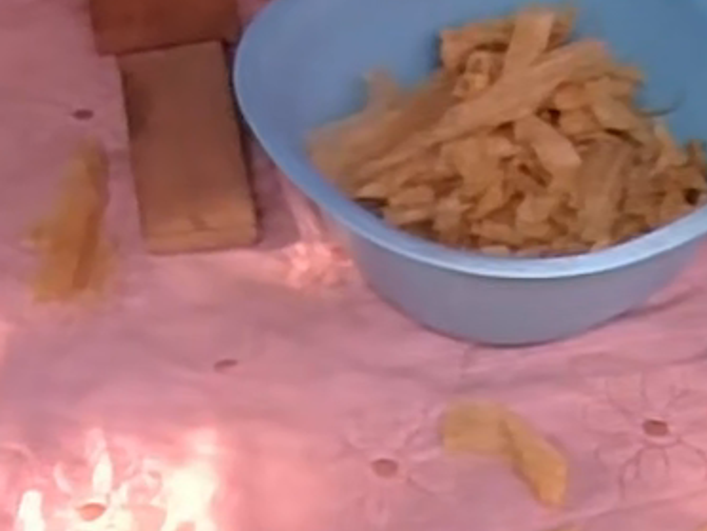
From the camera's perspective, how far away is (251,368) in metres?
0.631

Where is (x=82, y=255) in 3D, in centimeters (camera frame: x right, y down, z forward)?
(-14.3, -0.5, 68.2)

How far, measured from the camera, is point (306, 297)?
0.658m

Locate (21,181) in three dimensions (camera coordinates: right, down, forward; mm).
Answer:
(-186, -47, 729)

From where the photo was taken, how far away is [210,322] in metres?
0.650

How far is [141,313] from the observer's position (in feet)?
2.150

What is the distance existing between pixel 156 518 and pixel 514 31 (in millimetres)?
327

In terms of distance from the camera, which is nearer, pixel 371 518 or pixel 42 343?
pixel 371 518

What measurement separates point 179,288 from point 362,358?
0.108m

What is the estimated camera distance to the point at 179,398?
0.621 metres

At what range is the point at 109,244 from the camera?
0.685 metres

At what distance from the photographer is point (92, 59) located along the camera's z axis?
796 millimetres

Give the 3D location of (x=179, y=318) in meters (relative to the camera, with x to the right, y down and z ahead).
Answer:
(-0.089, 0.028, 0.652)

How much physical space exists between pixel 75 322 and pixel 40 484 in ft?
0.314

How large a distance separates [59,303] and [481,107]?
246mm

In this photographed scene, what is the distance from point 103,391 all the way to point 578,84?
0.309m

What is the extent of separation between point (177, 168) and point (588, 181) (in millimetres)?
231

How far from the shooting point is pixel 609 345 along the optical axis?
620mm

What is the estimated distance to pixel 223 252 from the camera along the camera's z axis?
679 mm
